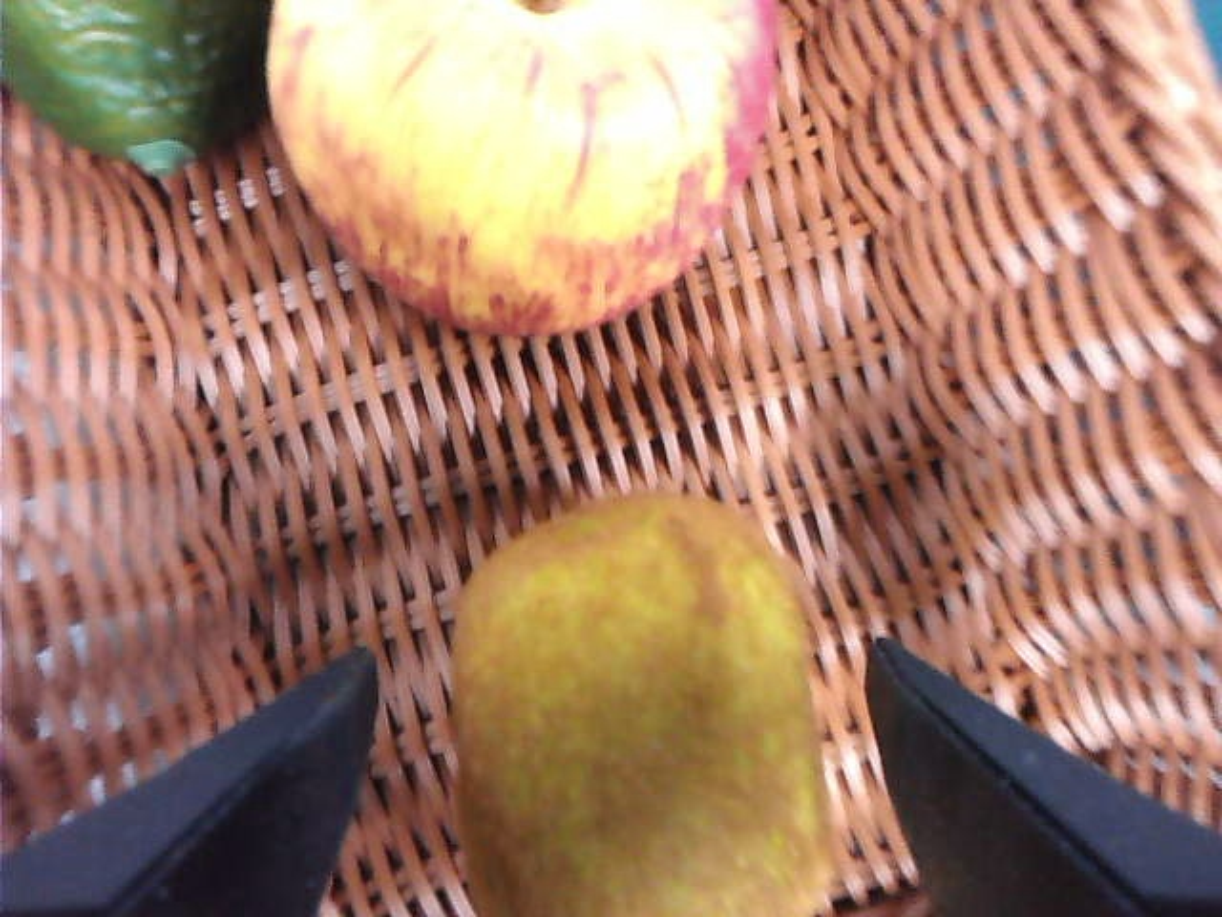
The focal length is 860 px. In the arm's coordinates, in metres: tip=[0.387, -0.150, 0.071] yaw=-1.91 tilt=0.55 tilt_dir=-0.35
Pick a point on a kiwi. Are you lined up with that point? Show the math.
Kiwi: pixel (642, 717)
Going straight down, the gripper lands at: (632, 668)
Gap right in the picture ≈ 0.001 m
Gap up in the picture ≈ -0.006 m
Picture right, in the arm's axes = (cos(yaw), sin(yaw)) = (cos(-1.91), sin(-1.91)) = (-0.333, -0.943)
Picture up, in the arm's axes = (-sin(yaw), cos(yaw)) = (0.943, -0.333)
Move = gap right × picture right + gap up × picture up = 0.001 × (-0.333, -0.943) + (-0.006) × (0.943, -0.333) = (-0.006, 0.001) m
Goal = tip + move = (0.387, -0.150) + (-0.006, 0.001) = (0.381, -0.149) m
Length of the move = √((-0.006)² + 0.001²) = 0.006 m
Lined up (within 0.02 m)? 0.006 < 0.02, so yes
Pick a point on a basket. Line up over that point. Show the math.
Basket: pixel (955, 381)
Going straight down, the gripper lands at: (632, 668)
Gap right in the picture ≈ 0.060 m
Gap up in the picture ≈ 0.050 m
Picture right, in the arm's axes = (cos(yaw), sin(yaw)) = (cos(-1.91), sin(-1.91)) = (-0.333, -0.943)
Picture up, in the arm's axes = (-sin(yaw), cos(yaw)) = (0.943, -0.333)
Move = gap right × picture right + gap up × picture up = 0.060 × (-0.333, -0.943) + 0.050 × (0.943, -0.333) = (0.027, -0.073) m
Goal = tip + move = (0.387, -0.150) + (0.027, -0.073) = (0.414, -0.223) m
Length of the move = √(0.027² + (-0.073)²) = 0.078 m
Lined up before the move (within 0.02 m)? 0.078 ≥ 0.02, so no
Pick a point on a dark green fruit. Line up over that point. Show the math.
Dark green fruit: pixel (123, 79)
Going straight down, the gripper lands at: (632, 668)
Gap right in the picture ≈ -0.076 m
Gap up in the picture ≈ 0.086 m
Picture right, in the arm's axes = (cos(yaw), sin(yaw)) = (cos(-1.91), sin(-1.91)) = (-0.333, -0.943)
Picture up, in the arm's axes = (-sin(yaw), cos(yaw)) = (0.943, -0.333)
Move = gap right × picture right + gap up × picture up = -0.076 × (-0.333, -0.943) + 0.086 × (0.943, -0.333) = (0.106, 0.043) m
Goal = tip + move = (0.387, -0.150) + (0.106, 0.043) = (0.493, -0.107) m
Length of the move = √(0.106² + 0.043²) = 0.114 m
Lined up before the move (within 0.02 m)? 0.114 ≥ 0.02, so no
